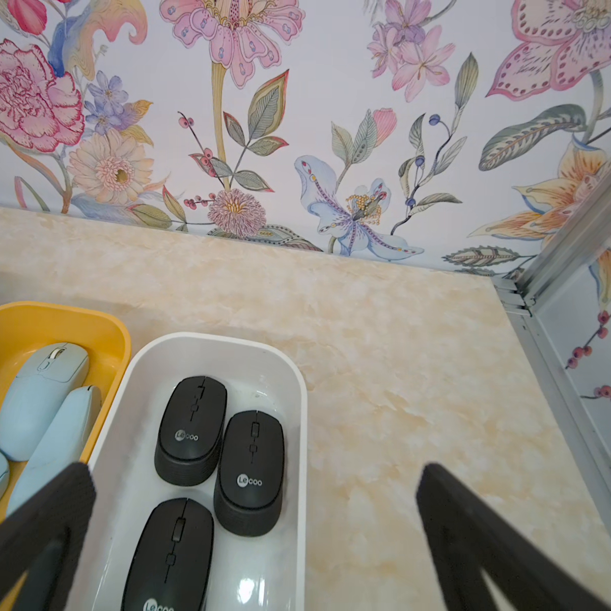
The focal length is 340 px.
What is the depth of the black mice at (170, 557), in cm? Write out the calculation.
Actual size ≈ 5.7 cm
Edges: (135, 550), (209, 565)
Size in the image = √((209 − 135)² + (565 − 550)²) = 76 px
Distance from the camera = focal length × actual size ÷ size in the image = 340 × 5.7 ÷ 76 = 25.5 cm
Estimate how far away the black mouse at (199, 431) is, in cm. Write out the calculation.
Actual size ≈ 5.7 cm
Edges: (160, 426), (221, 435)
Size in the image = √((221 − 160)² + (435 − 426)²) = 62 px
Distance from the camera = focal length × actual size ÷ size in the image = 340 × 5.7 ÷ 62 = 31.3 cm
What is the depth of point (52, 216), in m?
0.544
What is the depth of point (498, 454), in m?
0.346
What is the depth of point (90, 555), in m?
0.263
